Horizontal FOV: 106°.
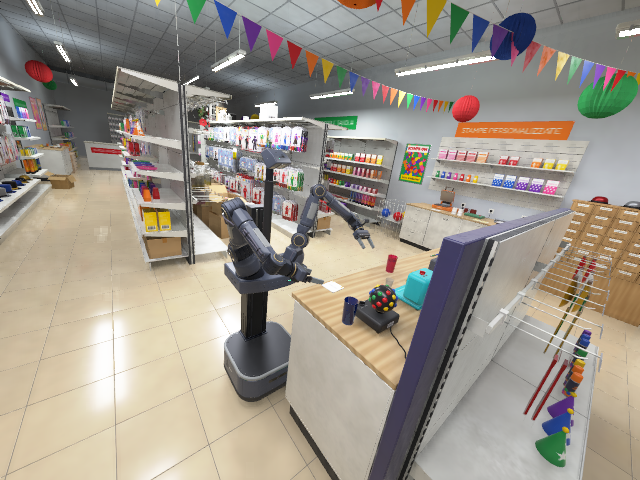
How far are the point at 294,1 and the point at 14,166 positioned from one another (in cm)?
693.4

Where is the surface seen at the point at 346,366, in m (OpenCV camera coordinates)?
(0.117, 0.561, 1.068)

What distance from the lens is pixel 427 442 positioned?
1.099 m

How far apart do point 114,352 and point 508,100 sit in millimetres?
6326

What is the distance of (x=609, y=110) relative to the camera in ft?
8.974

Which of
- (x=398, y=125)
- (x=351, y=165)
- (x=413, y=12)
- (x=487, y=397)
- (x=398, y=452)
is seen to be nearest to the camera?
(x=398, y=452)

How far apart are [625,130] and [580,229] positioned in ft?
4.636

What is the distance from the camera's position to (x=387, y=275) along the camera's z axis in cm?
171.0

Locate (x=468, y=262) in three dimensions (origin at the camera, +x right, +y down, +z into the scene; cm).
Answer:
(43.5, 6.6, 70.6)

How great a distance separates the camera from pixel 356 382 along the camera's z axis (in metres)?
1.029

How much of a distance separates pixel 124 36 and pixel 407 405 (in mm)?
9697

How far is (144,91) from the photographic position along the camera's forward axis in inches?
124.43

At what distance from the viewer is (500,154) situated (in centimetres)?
435.5

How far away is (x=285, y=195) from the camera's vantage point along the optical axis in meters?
5.553

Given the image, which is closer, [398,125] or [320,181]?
[320,181]

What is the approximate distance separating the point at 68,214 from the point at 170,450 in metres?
5.307

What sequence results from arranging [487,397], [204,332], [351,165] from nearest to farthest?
[487,397] → [204,332] → [351,165]

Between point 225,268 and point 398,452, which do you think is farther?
point 225,268

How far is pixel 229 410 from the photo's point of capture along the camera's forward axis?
156.2 centimetres

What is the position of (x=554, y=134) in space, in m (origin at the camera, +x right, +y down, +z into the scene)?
(3.702, -1.666, 3.803)

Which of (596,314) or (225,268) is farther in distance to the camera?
(596,314)

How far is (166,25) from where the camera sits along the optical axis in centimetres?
535.4

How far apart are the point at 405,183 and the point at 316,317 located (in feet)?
17.786
